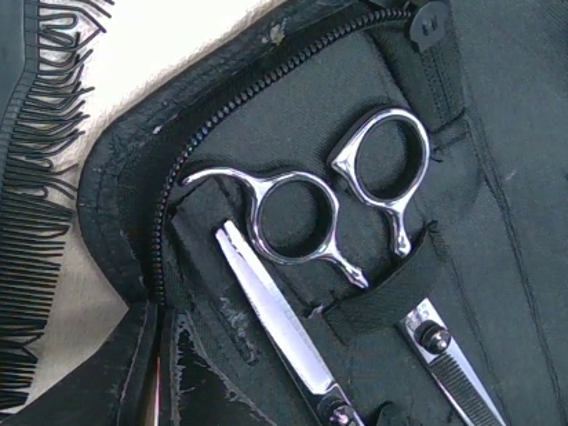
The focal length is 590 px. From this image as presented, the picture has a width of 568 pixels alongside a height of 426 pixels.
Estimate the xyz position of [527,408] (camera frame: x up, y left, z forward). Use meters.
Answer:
(-0.071, -0.087, 0.229)

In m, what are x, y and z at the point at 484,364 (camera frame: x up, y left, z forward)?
(-0.051, -0.066, 0.209)

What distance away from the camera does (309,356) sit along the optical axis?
168 millimetres

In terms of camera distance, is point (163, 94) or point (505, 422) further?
point (505, 422)

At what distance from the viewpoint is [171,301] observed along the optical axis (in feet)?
0.48

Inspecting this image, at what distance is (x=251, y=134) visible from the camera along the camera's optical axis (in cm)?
14.3

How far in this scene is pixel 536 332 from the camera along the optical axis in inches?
8.40

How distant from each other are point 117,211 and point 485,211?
109mm

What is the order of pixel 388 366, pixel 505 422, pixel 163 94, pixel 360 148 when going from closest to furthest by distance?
pixel 163 94 < pixel 360 148 < pixel 388 366 < pixel 505 422

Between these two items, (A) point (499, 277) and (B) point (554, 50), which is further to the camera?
(A) point (499, 277)

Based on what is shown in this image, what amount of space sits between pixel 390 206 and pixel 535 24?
58mm

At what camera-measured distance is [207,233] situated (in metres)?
0.15

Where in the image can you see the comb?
(0, 189)

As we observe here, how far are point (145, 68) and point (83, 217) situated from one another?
0.120 feet

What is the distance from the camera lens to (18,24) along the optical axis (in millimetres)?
114

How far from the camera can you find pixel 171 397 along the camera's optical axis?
0.09 metres

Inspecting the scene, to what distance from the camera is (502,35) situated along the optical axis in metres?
0.16

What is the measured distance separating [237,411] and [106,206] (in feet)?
0.22
